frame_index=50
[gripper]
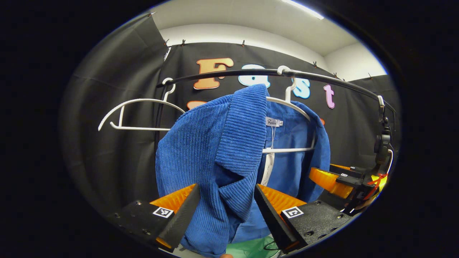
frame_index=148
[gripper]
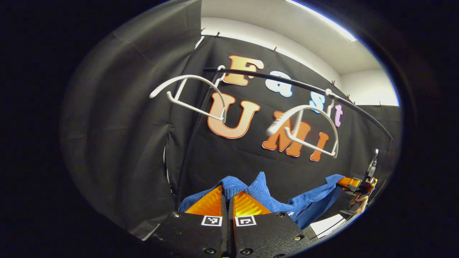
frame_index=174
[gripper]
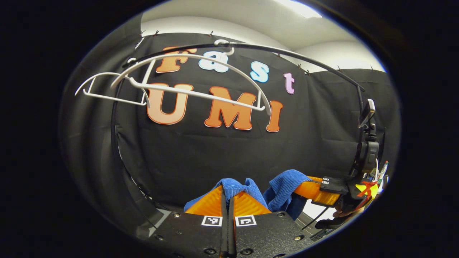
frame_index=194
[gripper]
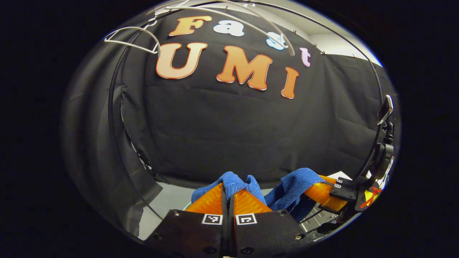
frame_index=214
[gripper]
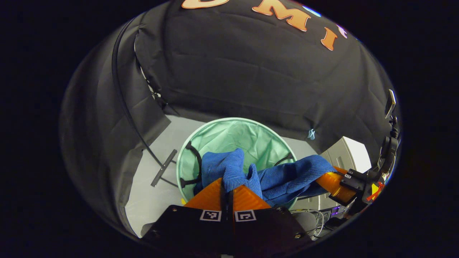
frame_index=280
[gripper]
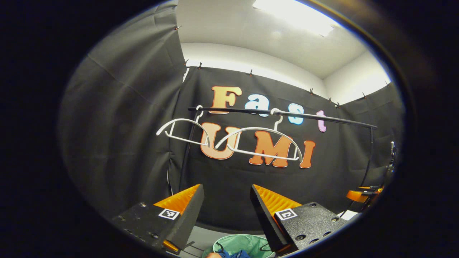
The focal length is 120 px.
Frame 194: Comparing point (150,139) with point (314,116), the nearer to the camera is point (150,139).
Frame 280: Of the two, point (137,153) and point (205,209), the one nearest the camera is point (137,153).
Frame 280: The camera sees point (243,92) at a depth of 944 mm.
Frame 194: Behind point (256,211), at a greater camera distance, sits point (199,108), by 610 mm.
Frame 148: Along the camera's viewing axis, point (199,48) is 641 mm out.
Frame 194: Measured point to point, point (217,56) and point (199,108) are 388 mm apart.
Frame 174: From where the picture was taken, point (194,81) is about 635 mm away.
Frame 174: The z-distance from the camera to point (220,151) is 762 mm.
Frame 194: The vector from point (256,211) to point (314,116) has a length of 1173 mm.
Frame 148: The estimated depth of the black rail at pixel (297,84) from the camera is 219 mm.
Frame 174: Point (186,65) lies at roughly 592 mm from the camera.
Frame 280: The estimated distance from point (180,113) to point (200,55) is 1510 mm.
